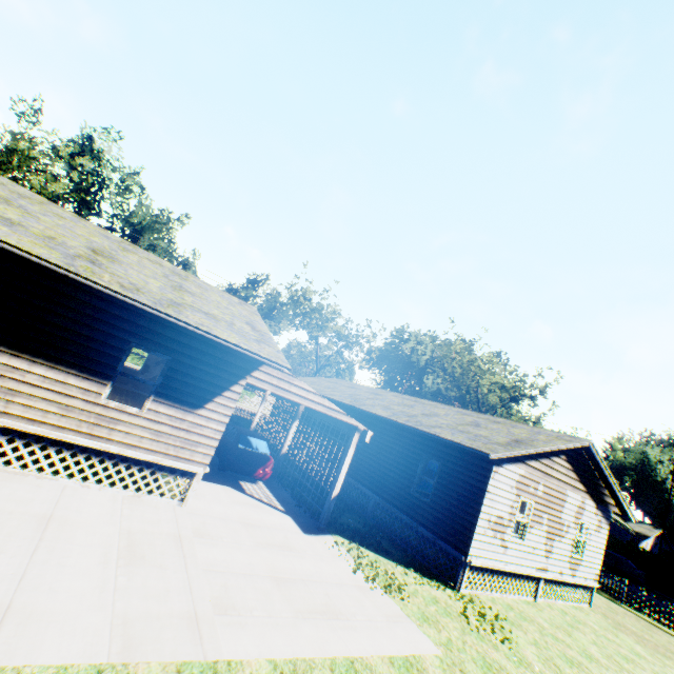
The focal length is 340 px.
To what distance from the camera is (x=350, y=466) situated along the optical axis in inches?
695

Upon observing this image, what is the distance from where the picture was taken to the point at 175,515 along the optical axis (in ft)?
27.9

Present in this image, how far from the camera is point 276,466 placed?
51.5 ft

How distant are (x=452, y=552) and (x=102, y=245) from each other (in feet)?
48.9

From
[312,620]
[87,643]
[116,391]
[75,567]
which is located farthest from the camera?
[116,391]

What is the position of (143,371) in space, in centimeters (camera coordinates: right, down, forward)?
(-991, 176, 1728)

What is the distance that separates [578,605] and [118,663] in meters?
19.2

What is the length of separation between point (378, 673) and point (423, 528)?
295 inches

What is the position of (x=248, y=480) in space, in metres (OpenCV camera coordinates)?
(-3.61, 5.84, 13.69)

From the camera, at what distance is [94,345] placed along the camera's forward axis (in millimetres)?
8062

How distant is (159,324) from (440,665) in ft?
32.4

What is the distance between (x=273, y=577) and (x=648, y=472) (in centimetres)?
8568

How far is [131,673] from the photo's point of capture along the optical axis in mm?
4184

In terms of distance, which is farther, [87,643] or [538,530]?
[538,530]

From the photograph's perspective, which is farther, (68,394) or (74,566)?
(68,394)

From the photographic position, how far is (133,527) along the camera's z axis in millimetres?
7273

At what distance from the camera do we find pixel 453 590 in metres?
11.0

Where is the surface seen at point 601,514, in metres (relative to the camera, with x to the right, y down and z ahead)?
(12.59, 8.43, 16.02)

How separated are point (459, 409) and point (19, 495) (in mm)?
18596

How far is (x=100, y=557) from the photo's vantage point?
5.96 metres

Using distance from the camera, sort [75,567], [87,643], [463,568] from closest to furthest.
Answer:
[87,643] → [75,567] → [463,568]

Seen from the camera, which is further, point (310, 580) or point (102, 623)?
point (310, 580)

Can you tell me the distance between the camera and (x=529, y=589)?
14562 mm
